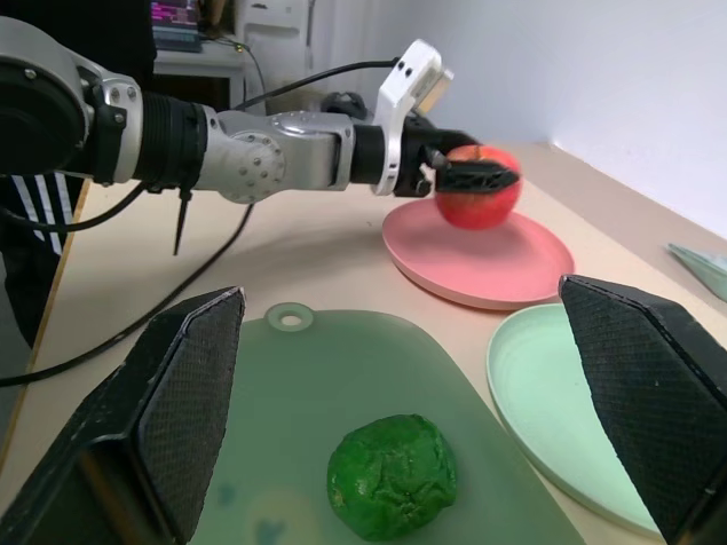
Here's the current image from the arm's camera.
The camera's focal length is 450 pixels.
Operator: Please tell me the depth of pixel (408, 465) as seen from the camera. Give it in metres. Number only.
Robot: 0.211
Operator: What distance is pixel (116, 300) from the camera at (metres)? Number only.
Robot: 0.346
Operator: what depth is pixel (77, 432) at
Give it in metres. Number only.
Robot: 0.056
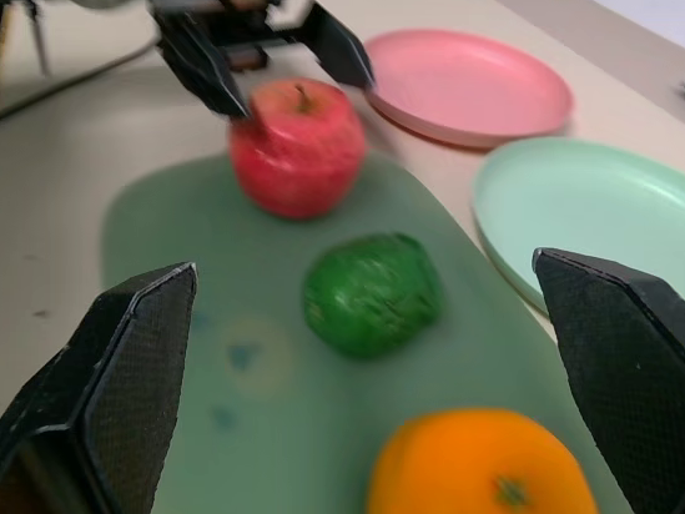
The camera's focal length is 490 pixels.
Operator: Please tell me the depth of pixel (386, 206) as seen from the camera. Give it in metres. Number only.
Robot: 0.320
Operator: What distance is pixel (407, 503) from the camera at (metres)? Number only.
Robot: 0.152
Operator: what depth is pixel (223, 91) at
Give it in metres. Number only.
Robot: 0.236
